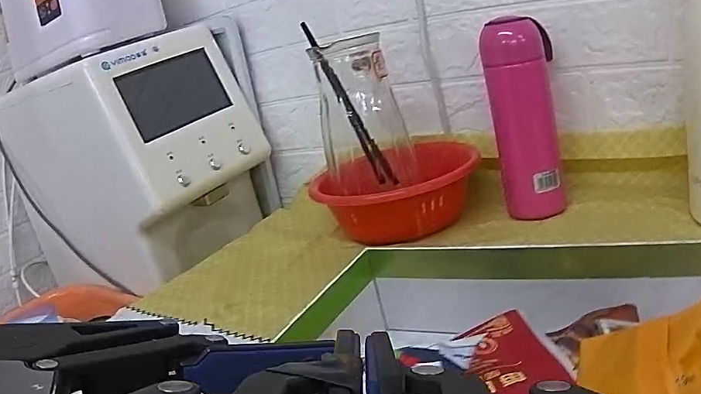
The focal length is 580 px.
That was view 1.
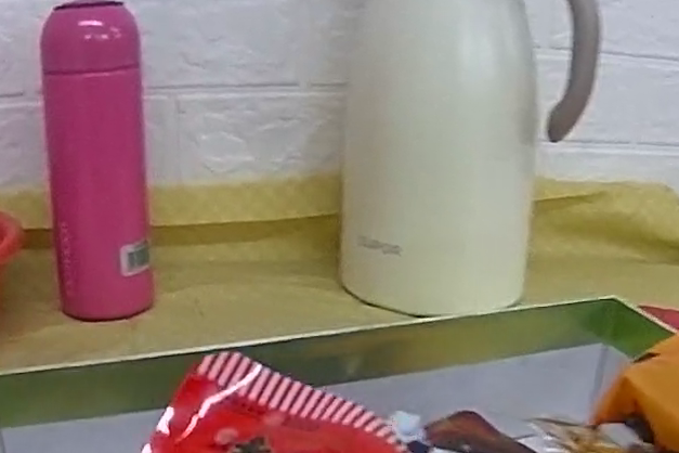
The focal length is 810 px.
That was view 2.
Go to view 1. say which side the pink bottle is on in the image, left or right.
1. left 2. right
2.
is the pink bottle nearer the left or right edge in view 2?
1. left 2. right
1.
